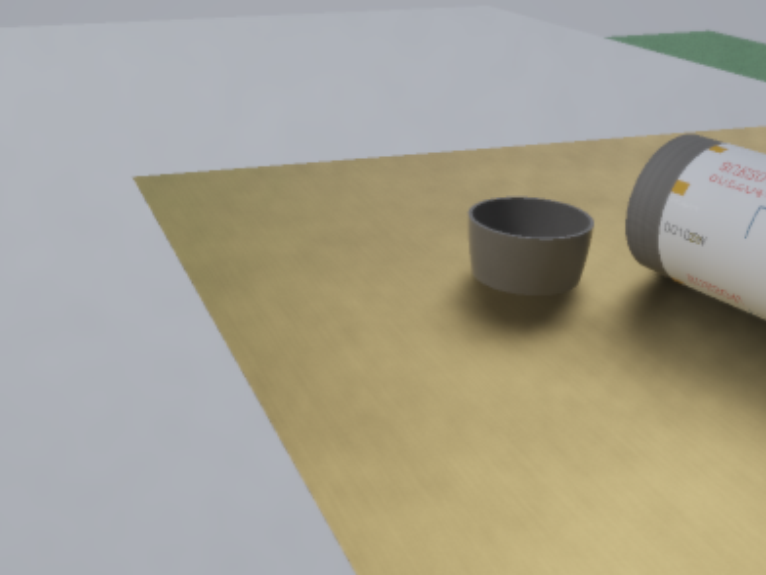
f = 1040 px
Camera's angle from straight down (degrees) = 66 degrees
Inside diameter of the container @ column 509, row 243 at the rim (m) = 0.041 m
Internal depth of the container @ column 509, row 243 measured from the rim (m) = 0.018 m
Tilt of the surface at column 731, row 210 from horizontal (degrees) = 59 degrees
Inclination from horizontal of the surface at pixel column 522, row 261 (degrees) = 84 degrees
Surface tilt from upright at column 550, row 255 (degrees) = 5 degrees
